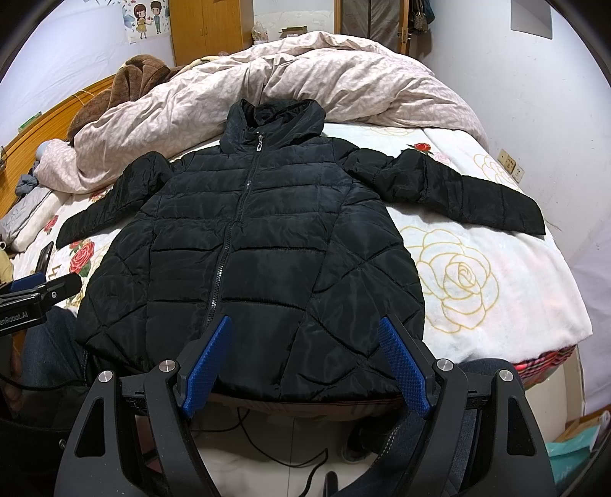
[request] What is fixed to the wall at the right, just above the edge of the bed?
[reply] It is a power outlet.
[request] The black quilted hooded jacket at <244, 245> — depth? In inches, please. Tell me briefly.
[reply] The camera is 12.5 inches from the black quilted hooded jacket at <244, 245>.
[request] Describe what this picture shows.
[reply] A black puffer jacket is spread out on a bed with flowered bedding in a bedroom, with black and blue gripper jaws in the foreground.
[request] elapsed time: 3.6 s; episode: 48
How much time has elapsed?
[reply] The elapsed time is 3.6 s.
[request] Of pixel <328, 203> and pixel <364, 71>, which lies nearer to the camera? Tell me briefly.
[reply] It looks like pixel <328, 203> is nearer.
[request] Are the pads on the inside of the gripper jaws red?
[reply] No, they are blue.
